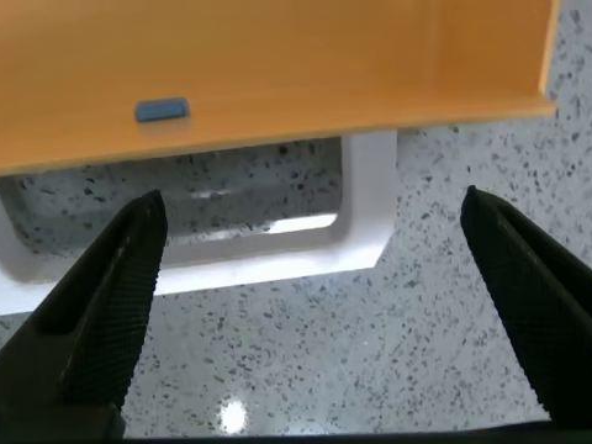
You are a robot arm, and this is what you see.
> How far away from the viewer does the surface at x=347, y=423 sit? Report lengths in centimeters. Roughly is fine. Just the number.
22
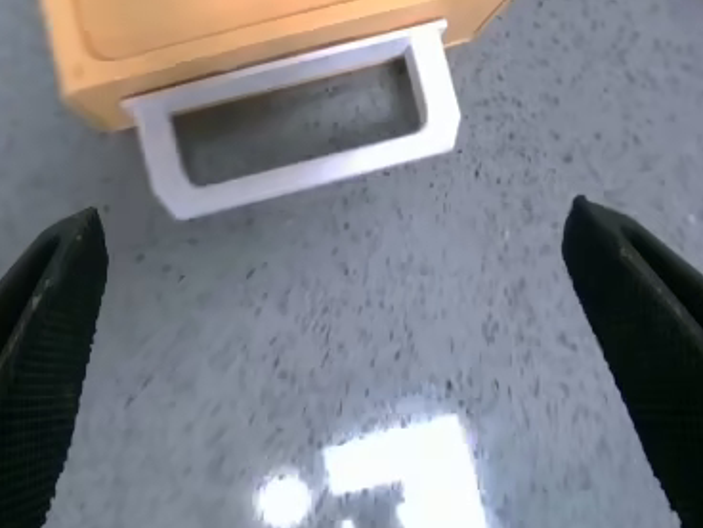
> How far away from the viewer does the surface at x=339, y=527 sit? Report lengths in centimeters. Roughly is fine. Just the number.
32
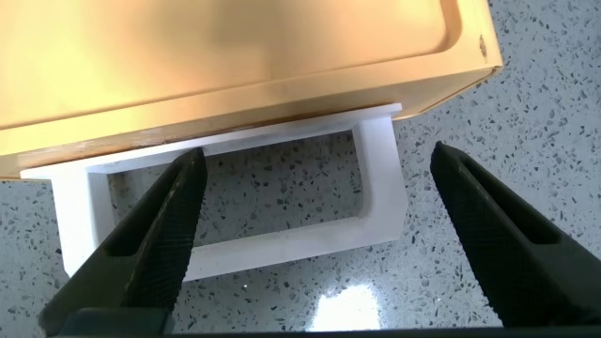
> How far away from the viewer does the white loop handle near x=381, y=178 sit? Report lengths in centimeters. Roughly is fine. Just the number.
13
